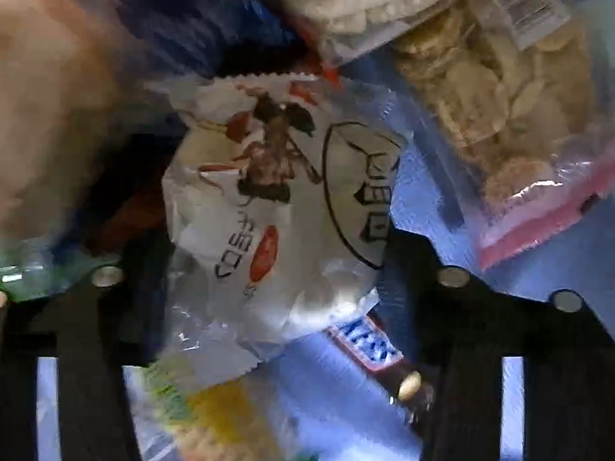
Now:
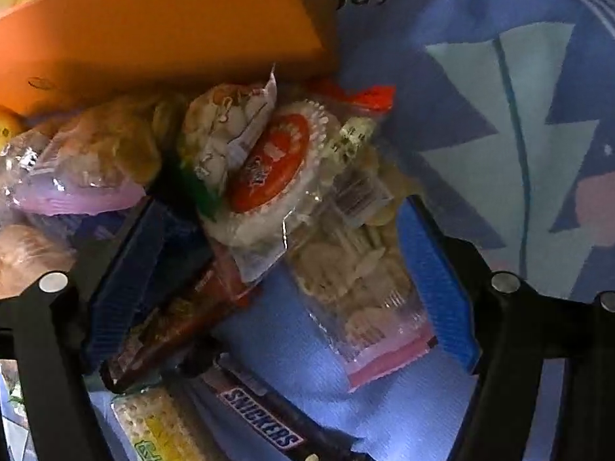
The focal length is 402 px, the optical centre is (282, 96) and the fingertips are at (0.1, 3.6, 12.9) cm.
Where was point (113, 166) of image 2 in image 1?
out of view
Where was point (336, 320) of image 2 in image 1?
[478, 171]
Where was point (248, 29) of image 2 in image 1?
out of view
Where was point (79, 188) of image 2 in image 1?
out of view
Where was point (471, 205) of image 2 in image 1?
[613, 63]
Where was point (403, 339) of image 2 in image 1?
[553, 200]
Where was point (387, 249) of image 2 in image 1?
[552, 80]
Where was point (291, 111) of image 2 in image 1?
out of view
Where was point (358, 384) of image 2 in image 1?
[488, 263]
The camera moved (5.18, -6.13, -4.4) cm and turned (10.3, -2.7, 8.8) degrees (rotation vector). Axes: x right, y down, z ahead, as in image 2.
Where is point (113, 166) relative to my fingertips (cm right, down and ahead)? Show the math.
Match in image 1: out of view, so can't triangulate
Depth ~ 15.8 cm
Right of the camera ~ -7.2 cm
Down from the camera ~ 3.0 cm
Offset = (right, down, depth) - fingertips = (-7.2, 3.0, 15.8) - (0.1, 3.6, 12.9) = (-7.3, -0.6, 2.9) cm
If I closed now, would that point be between the fingertips? no
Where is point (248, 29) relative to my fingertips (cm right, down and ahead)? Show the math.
Match in image 1: out of view, so can't triangulate
Depth ~ 16.8 cm
Right of the camera = (x - centre x) * depth / focal length = (248 - 282) * 16.8 / 402 = -1.4 cm
Down from the camera = (y - centre y) * depth / focal length = (29 - 96) * 16.8 / 402 = -2.8 cm
Offset = (right, down, depth) - fingertips = (-1.4, -2.8, 16.8) - (0.1, 3.6, 12.9) = (-1.5, -6.4, 3.9) cm
If I closed now, would that point be between the fingertips? no
